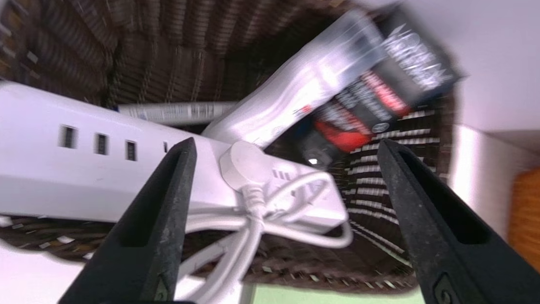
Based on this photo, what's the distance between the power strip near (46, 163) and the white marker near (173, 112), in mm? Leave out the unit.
129
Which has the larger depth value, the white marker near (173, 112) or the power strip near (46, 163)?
white marker
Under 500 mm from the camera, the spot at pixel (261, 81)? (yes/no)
Yes.
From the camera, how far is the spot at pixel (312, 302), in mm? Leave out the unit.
309
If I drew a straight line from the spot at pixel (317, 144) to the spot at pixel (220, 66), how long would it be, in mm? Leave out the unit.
123
